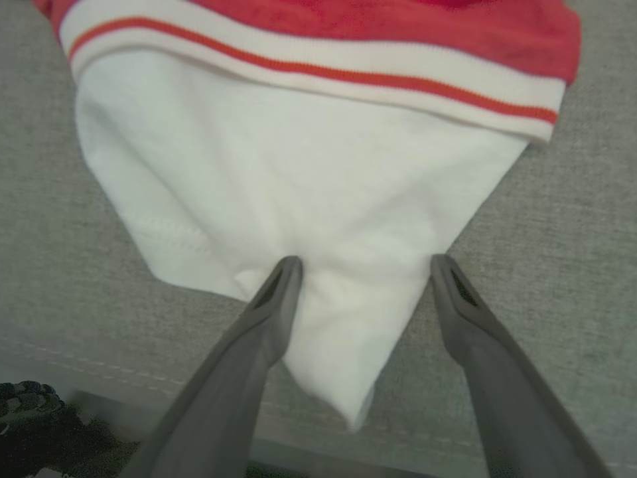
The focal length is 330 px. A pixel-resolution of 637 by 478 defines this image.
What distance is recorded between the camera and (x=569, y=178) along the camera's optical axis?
8.5 centimetres

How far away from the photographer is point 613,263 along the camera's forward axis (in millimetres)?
82

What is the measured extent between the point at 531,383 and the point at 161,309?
10.6 centimetres

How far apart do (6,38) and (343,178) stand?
142 mm

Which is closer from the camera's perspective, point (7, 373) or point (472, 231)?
point (472, 231)

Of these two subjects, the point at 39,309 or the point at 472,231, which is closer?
the point at 472,231

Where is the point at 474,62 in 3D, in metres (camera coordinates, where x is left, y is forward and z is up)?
(-0.043, 0.086, 0.049)

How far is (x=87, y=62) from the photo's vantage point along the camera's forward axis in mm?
97

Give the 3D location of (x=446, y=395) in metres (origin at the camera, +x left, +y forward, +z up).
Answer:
(-0.037, 0.092, -0.045)

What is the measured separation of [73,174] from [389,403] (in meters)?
0.129

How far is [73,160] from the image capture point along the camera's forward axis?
11.9 centimetres

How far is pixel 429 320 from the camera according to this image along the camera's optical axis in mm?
94

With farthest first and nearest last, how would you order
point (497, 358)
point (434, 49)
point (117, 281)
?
point (117, 281)
point (434, 49)
point (497, 358)

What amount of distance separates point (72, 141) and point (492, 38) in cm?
13.8

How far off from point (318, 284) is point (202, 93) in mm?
65

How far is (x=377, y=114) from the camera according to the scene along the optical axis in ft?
0.311

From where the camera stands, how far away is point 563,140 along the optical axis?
0.086 metres

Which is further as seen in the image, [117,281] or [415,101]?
[117,281]

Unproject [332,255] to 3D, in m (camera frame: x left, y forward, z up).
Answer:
(-0.004, 0.097, -0.005)

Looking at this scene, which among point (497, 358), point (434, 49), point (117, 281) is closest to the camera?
point (497, 358)

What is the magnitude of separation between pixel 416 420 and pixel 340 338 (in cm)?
3.3

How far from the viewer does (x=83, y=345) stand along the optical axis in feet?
0.388

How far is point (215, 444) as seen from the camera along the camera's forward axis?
0.059 meters
